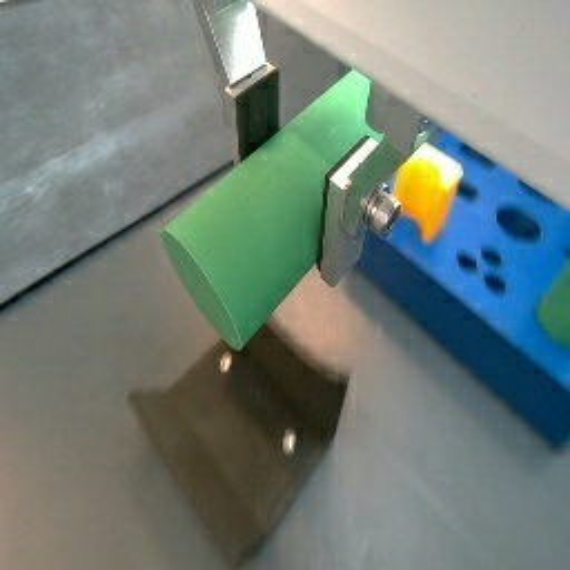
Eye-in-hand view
- Which object has the greater depth, the surface at (326,348) or the surface at (344,192)?
- The surface at (326,348).
- So how far away from us is the surface at (181,246) in this picture? Give it in m. Roughly is fine.
- 0.12 m.
- Estimate the true distance between the surface at (181,246) and the surface at (326,348). Give it in m. Roughly is fine.
- 0.23 m.
- Does the camera see the surface at (163,92) from a shorter distance than the surface at (384,401)? Return a boolean.
- False
- Can you tell if the surface at (462,410) is more than 0.1 m away from the camera? Return a boolean.
- True
- how far between the surface at (462,410) and the surface at (384,401)
Give it in m. Roughly is fine.
- 0.07 m.
